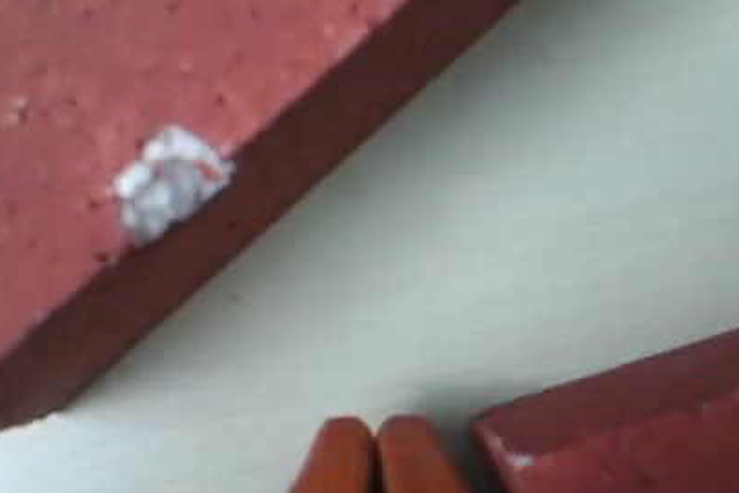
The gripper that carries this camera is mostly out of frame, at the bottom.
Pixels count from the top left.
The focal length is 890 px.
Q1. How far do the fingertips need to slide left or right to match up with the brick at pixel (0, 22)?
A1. 3.9 centimetres left

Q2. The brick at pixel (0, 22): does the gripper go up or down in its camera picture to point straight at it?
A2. up

